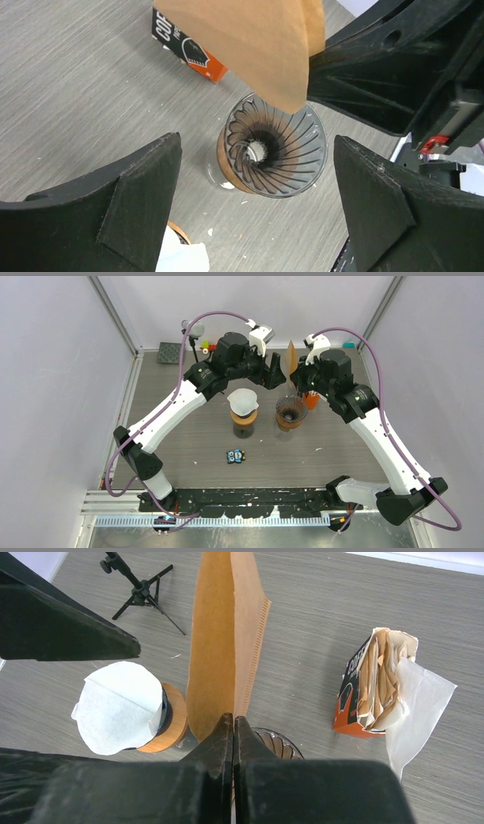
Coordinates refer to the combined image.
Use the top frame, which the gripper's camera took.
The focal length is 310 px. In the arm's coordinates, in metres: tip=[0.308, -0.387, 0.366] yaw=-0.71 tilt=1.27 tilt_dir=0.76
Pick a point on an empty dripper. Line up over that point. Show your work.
Empty dripper: pixel (273, 145)
Where the gripper would land: (189, 196)
Error right in the image ≈ 0.083 m
Error up in the image ≈ 0.051 m
Image right, in the arm's axes = (cos(yaw), sin(yaw)) = (cos(-0.71), sin(-0.71)) = (0.758, -0.652)
Image up, in the arm's axes = (-sin(yaw), cos(yaw)) = (0.652, 0.758)
Move = error right * image right + error up * image up = 0.083 * (0.758, -0.652) + 0.051 * (0.652, 0.758) = (0.096, -0.015) m
New position = tip + move = (0.308, -0.387) + (0.096, -0.015) = (0.404, -0.402) m
Length of the move = sqrt(0.096^2 + (-0.015)^2) = 0.097 m
Lined up to begin with (within 0.02 m)? 0.097 >= 0.02, so no
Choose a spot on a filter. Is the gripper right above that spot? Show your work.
Filter: pixel (245, 9)
Where the gripper would land: (189, 196)
Error right in the image ≈ -0.014 m, ignoring height (the point only appears right of the landing spot because of the viewpoint)
Error up in the image ≈ 0.053 m
Image right, in the arm's axes = (cos(yaw), sin(yaw)) = (cos(-0.71), sin(-0.71)) = (0.758, -0.652)
Image up, in the arm's axes = (-sin(yaw), cos(yaw)) = (0.652, 0.758)
Move = error right * image right + error up * image up = -0.014 * (0.758, -0.652) + 0.053 * (0.652, 0.758) = (0.024, 0.049) m
New position = tip + move = (0.308, -0.387) + (0.024, 0.049) = (0.332, -0.338) m
Length of the move = sqrt(0.024^2 + 0.049^2) = 0.055 m
Lined up (within 0.02 m)? 0.055 >= 0.02, so no
